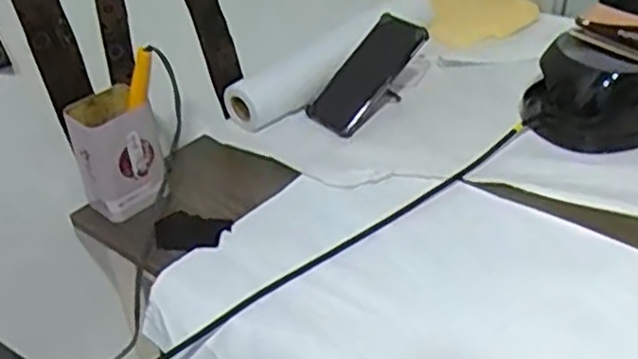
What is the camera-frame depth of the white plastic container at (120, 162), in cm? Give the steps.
Edge pixels: (101, 92), (137, 213)
Real span across the line of sight ≈ 13.2 cm
Span in pixels = √((137 - 101)² + (213 - 92)²) = 126 px
Focal length ≈ 720 px
Distance = focal length × real span / span in pixels = 720 × 13.2 / 126 = 75.4 cm
